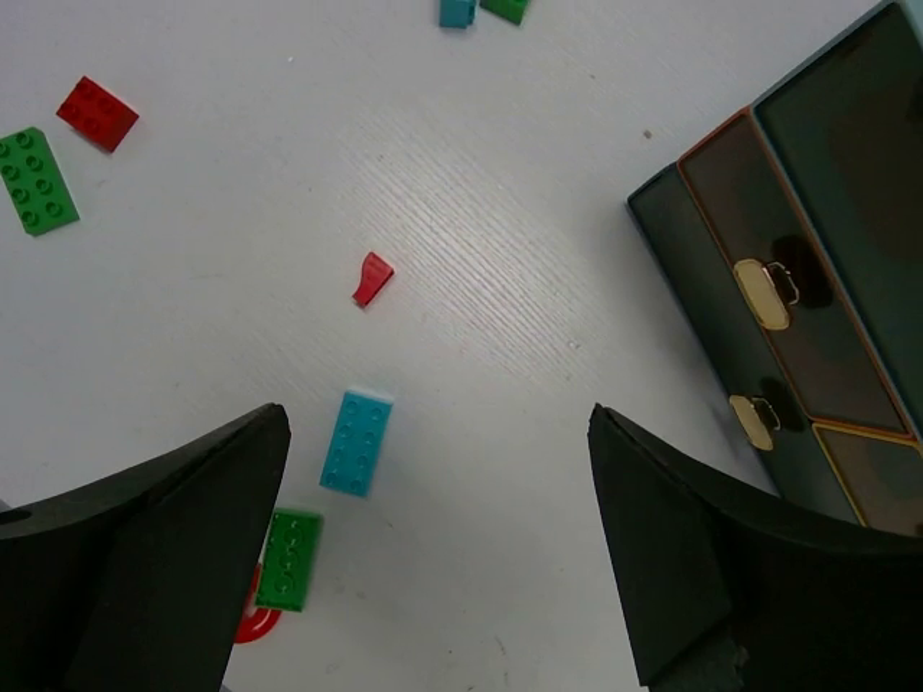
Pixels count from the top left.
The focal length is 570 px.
(1) If the arm picks up objects in order from the left of the image to the right, which does it grab first, the red lego @ column 377, row 270 or the tan drawer handle @ column 760, row 280?
Solution: the red lego
(2) Which way does the red block @ column 91, row 108 slide in the picture if it's pulled toward the tan drawer handle @ column 760, row 280, right or left?
Solution: right
(3) Suppose the robot picks up the red block @ column 91, row 108, then the red lego @ column 377, row 270. Which way does its hand move between the picks, right or left?
Solution: right
(4) If a loop walks image rows from top to bottom, which of the red block @ column 91, row 108 or the tan drawer handle @ column 760, row 280 does it hit first?
Solution: the red block
